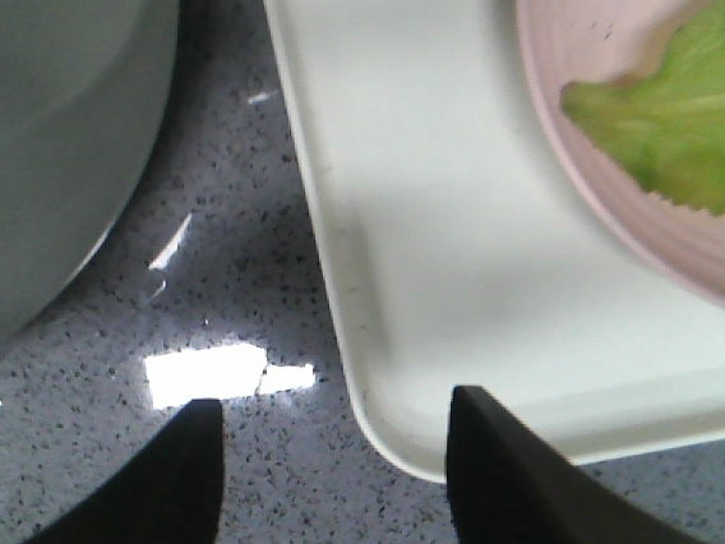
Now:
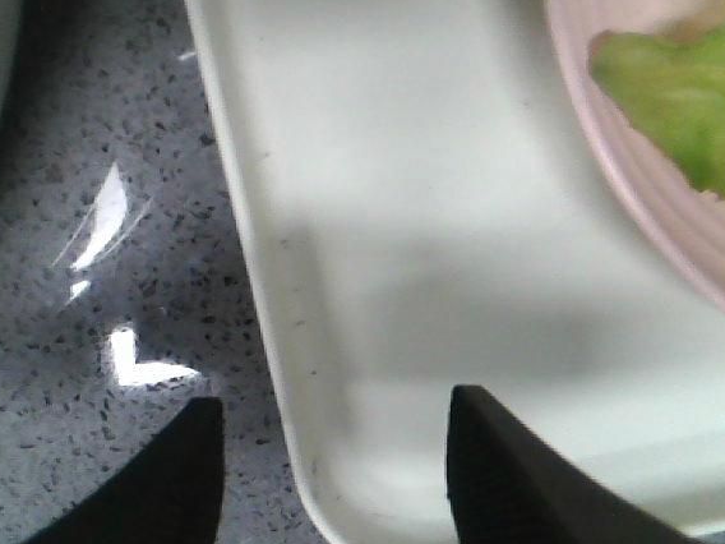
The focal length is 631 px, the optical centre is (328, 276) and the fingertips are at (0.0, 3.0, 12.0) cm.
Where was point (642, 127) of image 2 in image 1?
[603, 147]
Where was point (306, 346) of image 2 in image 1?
[358, 307]
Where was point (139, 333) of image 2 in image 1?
[234, 298]
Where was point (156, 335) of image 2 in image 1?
[246, 299]
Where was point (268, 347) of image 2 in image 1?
[332, 305]
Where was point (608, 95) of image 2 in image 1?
[575, 124]
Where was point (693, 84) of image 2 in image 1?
[639, 118]
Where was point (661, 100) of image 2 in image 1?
[616, 128]
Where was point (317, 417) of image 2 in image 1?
[366, 359]
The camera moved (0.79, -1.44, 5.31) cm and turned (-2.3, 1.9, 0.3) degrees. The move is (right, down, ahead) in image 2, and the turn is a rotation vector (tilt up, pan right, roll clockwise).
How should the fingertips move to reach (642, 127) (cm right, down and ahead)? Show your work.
Match in image 1: (603, 147)
Lens distortion: small
With the camera's turn undone = (603, 147) rotated by (2.3, -1.9, -0.3) degrees = (580, 121)
Parallax in x = 580 - 642 = -62 px
Pixels from centre = 580 - 328 = 252 px
Depth = (focal length · move right - pixels from centre · move ahead) / parallax = (631 · 0.79 - 252 · 5.31) / (-62) = (498.49 - 1338.12) / (-62) = -839.63 / (-62) = 13.5 cm
Right of the camera = (x - centre x) · depth / focal length = (642 - 328) · 13.5 / 631 = 6.7 cm
Down from the camera = (y - centre y) · depth / focal length = (127 - 276) · 13.5 / 631 = -3.2 cm
From the fingertips = (right, down, depth) - fingertips = (6.7, -3.2, 13.5) - (0.0, 3.0, 12.0) = (6.7, -6.2, 1.5) cm
Is that point where the fingertips would close? no
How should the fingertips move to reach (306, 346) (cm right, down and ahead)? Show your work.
Match in image 1: (358, 307)
Lens distortion: small
With the camera's turn undone = (358, 307) rotated by (2.3, -1.9, -0.3) degrees = (337, 282)
Parallax in y = 282 - 346 = -64 px
Pixels from centre = 282 - 276 = 6 px
Depth = (focal length · move down - pixels from centre · move ahead) / parallax = (631 · (-1.44) - 6 · 5.31) / (-64) = (-908.64 - 31.86) / (-64) = -940.5 / (-64) = 14.7 cm
Right of the camera = (x - centre x) · depth / focal length = (306 - 328) · 14.7 / 631 = -0.5 cm
Down from the camera = (y - centre y) · depth / focal length = (346 - 276) · 14.7 / 631 = 1.6 cm
From the fingertips = (right, down, depth) - fingertips = (-0.5, 1.6, 14.7) - (0.0, 3.0, 12.0) = (-0.5, -1.4, 2.7) cm
Is that point where the fingertips would close? no
